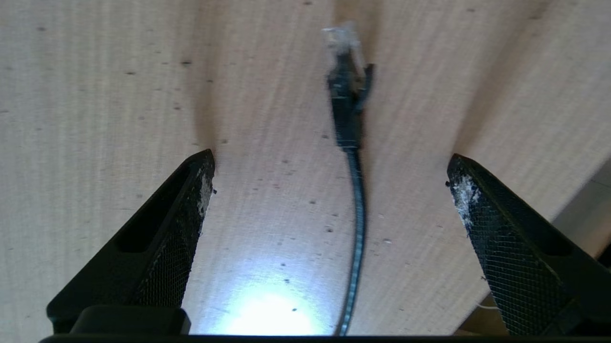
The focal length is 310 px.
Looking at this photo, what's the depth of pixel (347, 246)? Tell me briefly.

It's 14.9 cm away.

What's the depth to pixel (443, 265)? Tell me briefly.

Estimated at 15.4 cm.

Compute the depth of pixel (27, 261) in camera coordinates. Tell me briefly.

Pixel (27, 261) sits about 15.6 cm away.

